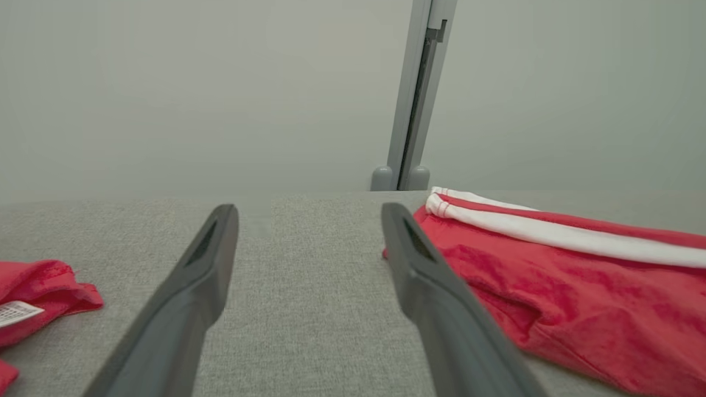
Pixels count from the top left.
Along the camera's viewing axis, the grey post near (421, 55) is 63.0 cm out.
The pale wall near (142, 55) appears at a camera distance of 52.3 cm.
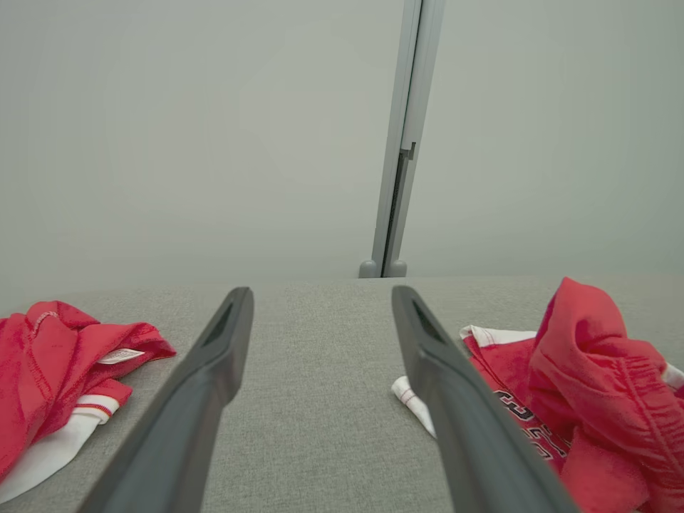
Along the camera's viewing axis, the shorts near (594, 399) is 19.1 cm out.
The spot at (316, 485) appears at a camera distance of 20.9 cm.
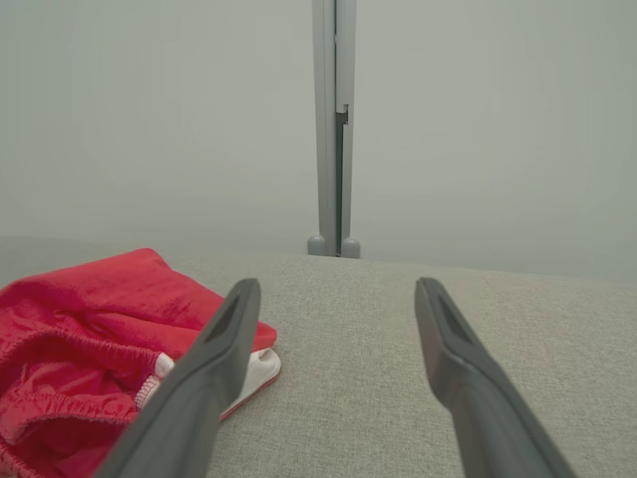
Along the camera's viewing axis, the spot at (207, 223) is 85.5 cm out.
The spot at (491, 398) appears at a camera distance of 6.7 cm.
